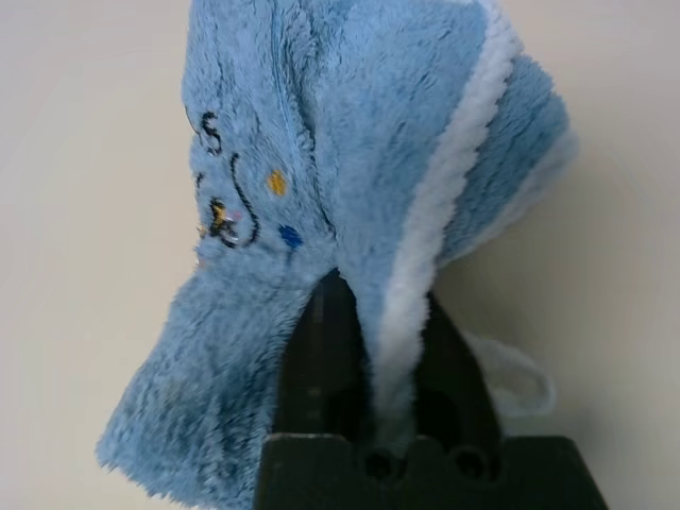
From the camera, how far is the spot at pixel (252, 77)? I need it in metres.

The distance between the lens and the spot at pixel (252, 77) is 0.12 metres.

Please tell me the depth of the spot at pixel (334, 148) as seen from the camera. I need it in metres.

The distance between the lens and the spot at pixel (334, 148) is 0.11 metres.

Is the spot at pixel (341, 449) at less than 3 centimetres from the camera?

No.

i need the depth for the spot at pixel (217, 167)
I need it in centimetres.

In camera coordinates, the spot at pixel (217, 167) has a depth of 13 centimetres.

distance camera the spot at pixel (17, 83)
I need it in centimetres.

The spot at pixel (17, 83) sits 20 centimetres from the camera.

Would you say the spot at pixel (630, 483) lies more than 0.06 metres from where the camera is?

Yes.

